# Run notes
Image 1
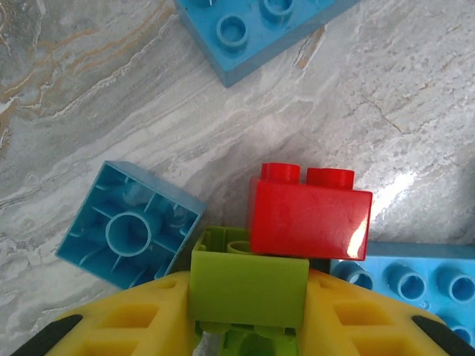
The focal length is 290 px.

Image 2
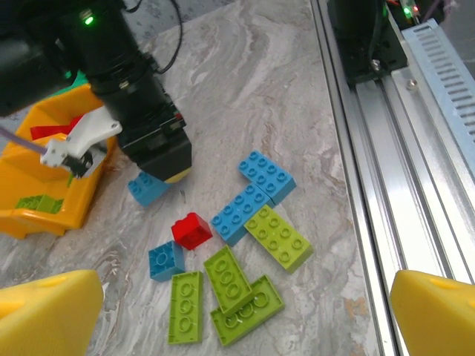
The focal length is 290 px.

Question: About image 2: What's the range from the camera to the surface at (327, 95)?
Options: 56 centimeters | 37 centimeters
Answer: 37 centimeters

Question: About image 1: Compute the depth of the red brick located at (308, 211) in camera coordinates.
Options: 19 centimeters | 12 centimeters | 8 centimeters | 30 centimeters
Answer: 8 centimeters

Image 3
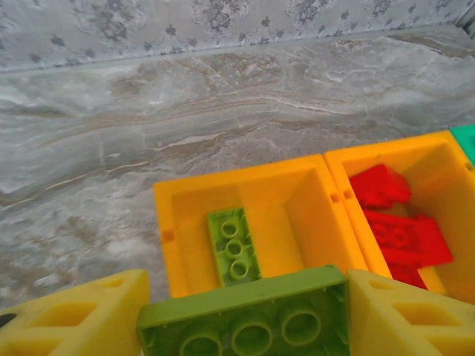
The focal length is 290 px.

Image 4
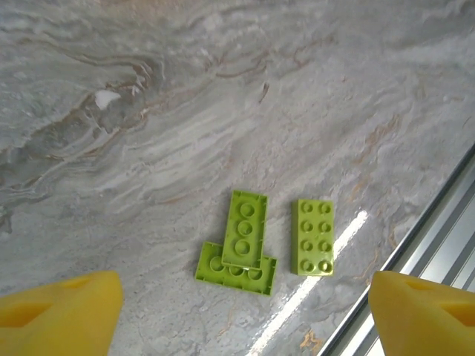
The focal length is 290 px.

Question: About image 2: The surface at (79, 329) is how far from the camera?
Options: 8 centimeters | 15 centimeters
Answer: 8 centimeters

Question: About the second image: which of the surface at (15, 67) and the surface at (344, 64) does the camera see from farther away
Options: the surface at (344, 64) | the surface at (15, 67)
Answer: the surface at (344, 64)

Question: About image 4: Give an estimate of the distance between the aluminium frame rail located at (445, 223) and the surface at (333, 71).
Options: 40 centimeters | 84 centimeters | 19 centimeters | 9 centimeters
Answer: 19 centimeters

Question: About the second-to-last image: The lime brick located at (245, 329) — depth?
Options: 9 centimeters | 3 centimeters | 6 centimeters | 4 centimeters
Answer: 9 centimeters

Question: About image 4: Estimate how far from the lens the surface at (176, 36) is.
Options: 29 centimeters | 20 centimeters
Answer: 29 centimeters

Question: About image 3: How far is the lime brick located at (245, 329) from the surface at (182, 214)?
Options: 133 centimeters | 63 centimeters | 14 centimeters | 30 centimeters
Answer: 14 centimeters

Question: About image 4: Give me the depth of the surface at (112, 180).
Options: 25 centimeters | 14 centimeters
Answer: 25 centimeters

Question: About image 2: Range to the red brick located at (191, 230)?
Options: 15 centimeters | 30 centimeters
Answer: 30 centimeters

